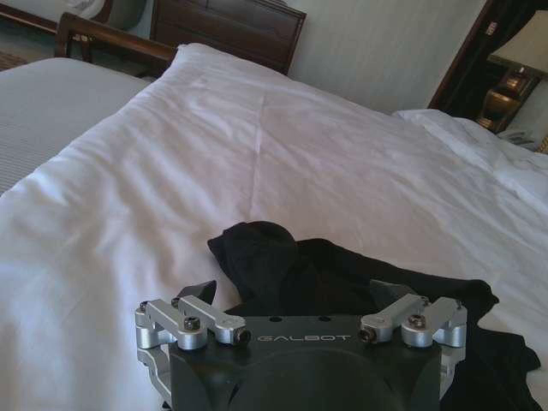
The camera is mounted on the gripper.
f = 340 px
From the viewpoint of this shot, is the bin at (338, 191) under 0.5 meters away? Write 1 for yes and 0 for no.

Can't see any bin

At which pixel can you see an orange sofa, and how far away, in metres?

Not in the image

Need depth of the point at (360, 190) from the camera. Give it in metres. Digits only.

0.679

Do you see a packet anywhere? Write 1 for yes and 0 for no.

0

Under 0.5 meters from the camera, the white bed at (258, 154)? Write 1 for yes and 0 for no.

0

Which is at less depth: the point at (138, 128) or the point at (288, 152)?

point at (138, 128)

